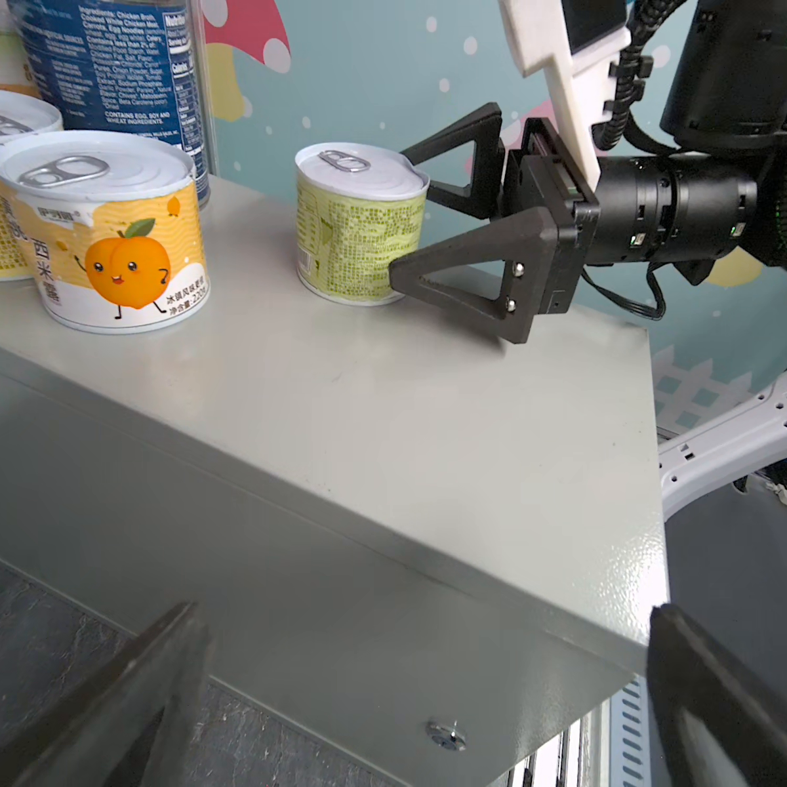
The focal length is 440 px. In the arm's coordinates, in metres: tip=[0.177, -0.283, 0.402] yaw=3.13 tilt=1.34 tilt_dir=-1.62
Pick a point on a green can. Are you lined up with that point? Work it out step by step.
Green can: pixel (361, 187)
Going straight down, the gripper lands at: (395, 706)
Gap right in the image ~ -0.032 m
Gap up in the image ~ 0.193 m
Image right, in the arm's axes = (cos(yaw), sin(yaw)) = (cos(3.13), sin(3.13)) = (-1.000, 0.012)
Image up, in the arm's axes = (-sin(yaw), cos(yaw)) = (-0.012, -1.000)
Move = gap right * image right + gap up * image up = -0.032 * (-1.000, 0.012) + 0.193 * (-0.012, -1.000) = (0.030, -0.193) m
Target = tip + move = (0.177, -0.283) + (0.030, -0.193) = (0.207, -0.476) m
Length of the move = sqrt(0.030**2 + (-0.193)**2) = 0.195 m
Lined up (within 0.02 m)? 0.195 >= 0.02, so no
